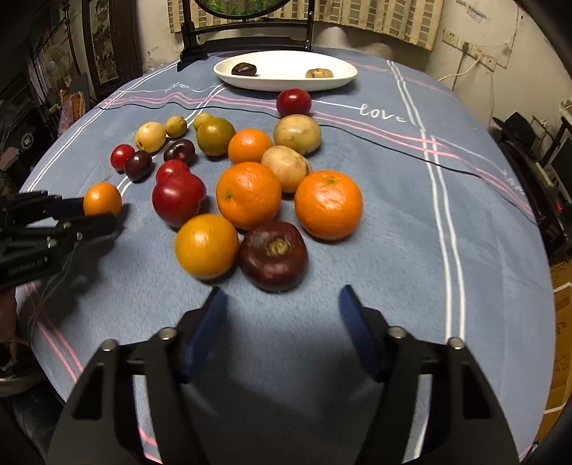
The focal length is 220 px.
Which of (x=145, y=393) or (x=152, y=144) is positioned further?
(x=152, y=144)

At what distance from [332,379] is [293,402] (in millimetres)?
25

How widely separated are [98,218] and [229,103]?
0.754ft

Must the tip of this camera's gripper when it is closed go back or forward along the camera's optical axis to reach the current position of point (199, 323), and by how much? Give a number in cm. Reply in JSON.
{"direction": "back", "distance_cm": 4.9}

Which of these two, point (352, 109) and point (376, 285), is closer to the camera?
point (376, 285)

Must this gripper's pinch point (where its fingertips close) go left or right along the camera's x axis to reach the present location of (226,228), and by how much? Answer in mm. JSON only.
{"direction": "left", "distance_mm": 32}

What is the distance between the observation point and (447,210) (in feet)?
0.538

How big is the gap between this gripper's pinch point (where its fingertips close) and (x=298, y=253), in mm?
27

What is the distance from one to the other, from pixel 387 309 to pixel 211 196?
6.05 inches

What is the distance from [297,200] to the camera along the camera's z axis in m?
0.139

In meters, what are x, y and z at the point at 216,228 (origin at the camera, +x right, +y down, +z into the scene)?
(-0.035, -0.003, 0.113)

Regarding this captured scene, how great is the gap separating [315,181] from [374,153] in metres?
0.114

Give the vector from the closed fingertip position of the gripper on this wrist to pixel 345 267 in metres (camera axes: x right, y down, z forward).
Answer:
(0.039, -0.015, 0.007)

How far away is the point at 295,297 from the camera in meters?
0.127

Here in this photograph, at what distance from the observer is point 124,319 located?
0.356ft

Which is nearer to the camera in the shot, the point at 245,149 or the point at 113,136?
the point at 245,149

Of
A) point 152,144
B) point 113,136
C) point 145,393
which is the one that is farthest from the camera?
point 113,136

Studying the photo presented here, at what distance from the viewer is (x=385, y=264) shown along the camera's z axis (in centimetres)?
13.7

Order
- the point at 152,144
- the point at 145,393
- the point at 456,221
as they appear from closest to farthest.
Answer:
the point at 145,393 < the point at 456,221 < the point at 152,144

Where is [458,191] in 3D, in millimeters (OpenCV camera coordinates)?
(185, -44, 174)

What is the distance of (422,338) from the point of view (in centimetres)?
10.6

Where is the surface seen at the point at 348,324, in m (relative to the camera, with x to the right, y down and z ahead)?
(0.032, 0.044, 0.098)

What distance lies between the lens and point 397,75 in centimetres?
36.0

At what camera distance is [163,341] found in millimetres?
66

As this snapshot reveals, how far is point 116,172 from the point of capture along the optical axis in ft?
0.631

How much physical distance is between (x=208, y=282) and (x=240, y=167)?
7.5 cm

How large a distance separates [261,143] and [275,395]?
0.174 m
